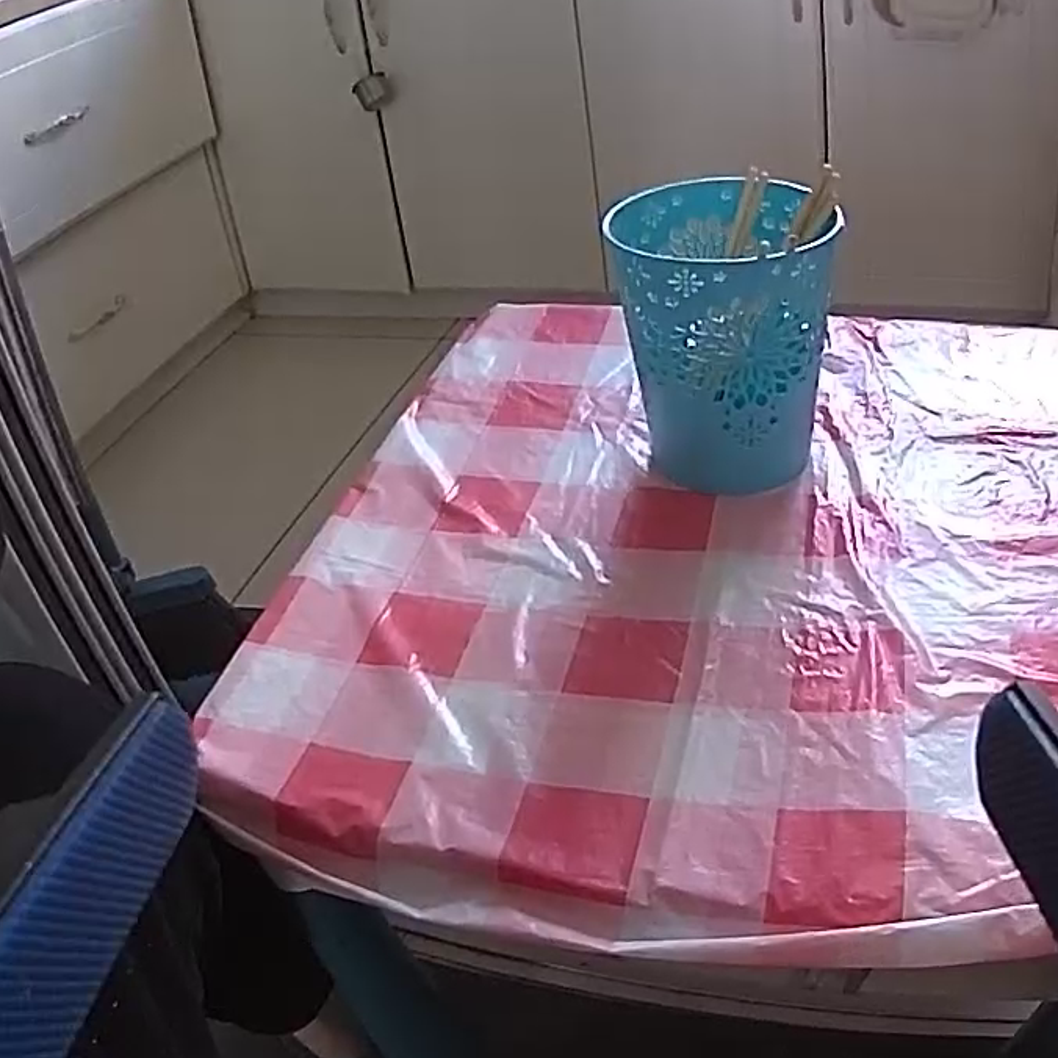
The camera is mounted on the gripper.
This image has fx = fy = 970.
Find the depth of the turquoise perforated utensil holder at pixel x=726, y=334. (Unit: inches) 20.0 in
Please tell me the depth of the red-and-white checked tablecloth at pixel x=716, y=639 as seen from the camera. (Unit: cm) 47.6 cm
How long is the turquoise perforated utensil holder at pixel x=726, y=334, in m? 0.197 m
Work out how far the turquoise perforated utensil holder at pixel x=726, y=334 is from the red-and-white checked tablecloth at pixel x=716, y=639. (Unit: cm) 16.0 cm
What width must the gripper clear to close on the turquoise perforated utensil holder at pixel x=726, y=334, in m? 0.112 m
